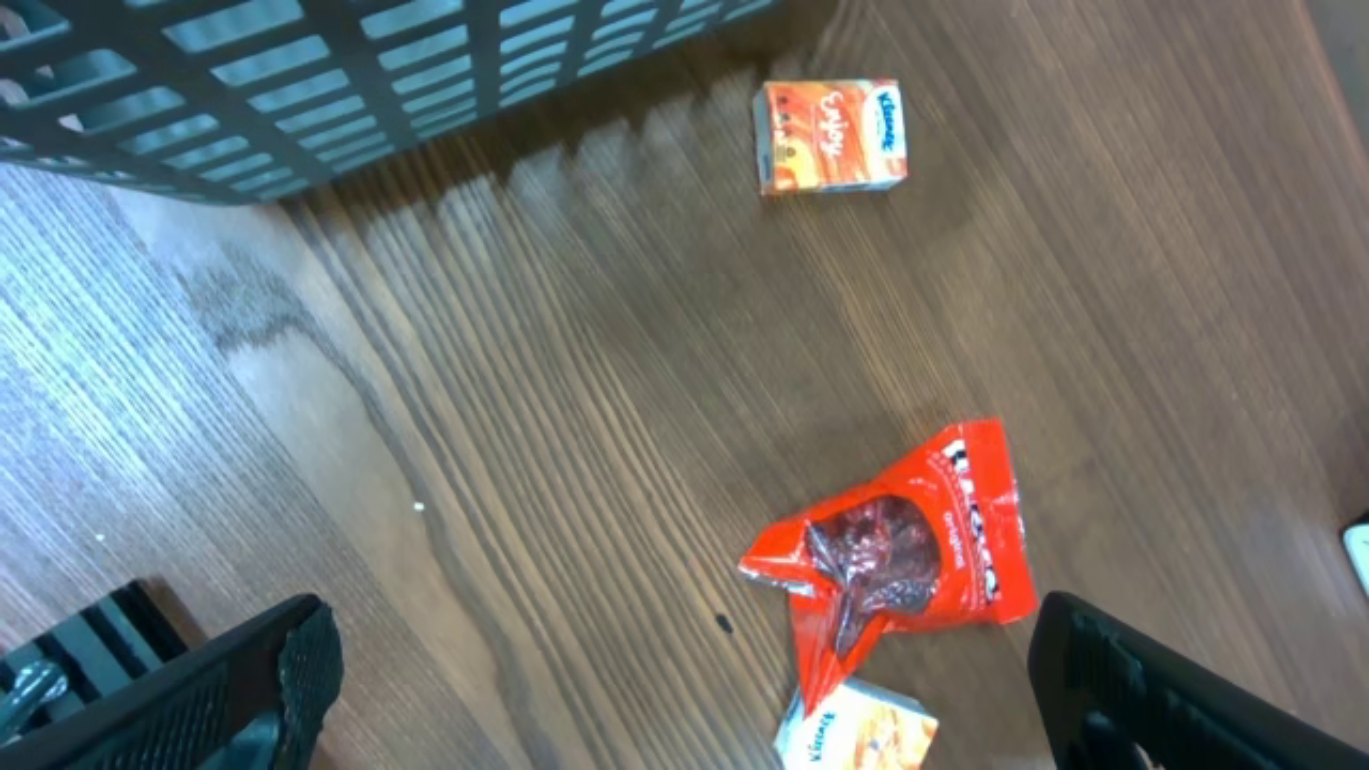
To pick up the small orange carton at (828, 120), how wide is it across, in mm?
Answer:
53
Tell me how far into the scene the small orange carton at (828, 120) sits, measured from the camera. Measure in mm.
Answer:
346
